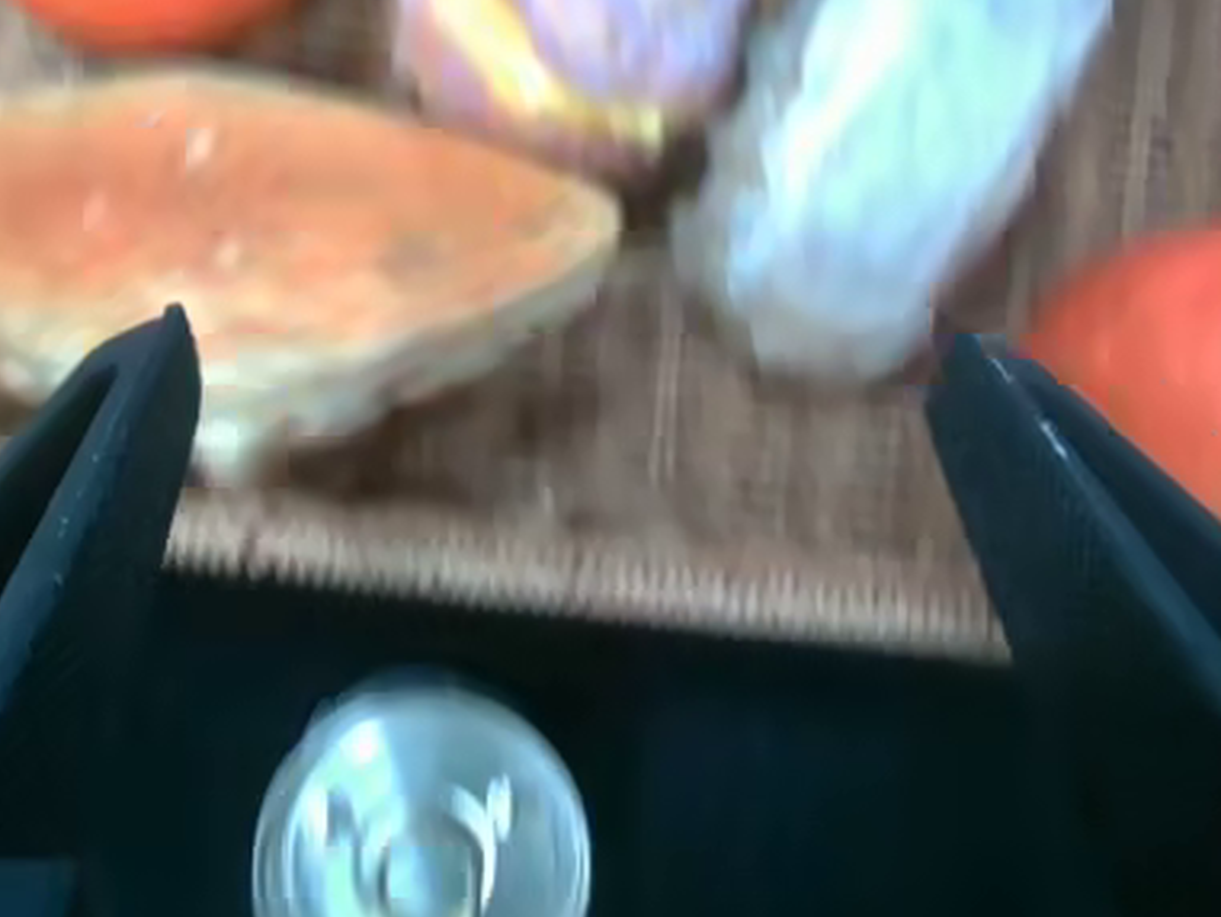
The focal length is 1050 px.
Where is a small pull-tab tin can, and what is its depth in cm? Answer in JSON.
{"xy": [424, 844], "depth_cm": 20.4}
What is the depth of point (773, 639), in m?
0.252
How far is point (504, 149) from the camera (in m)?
0.211
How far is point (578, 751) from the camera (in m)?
0.245
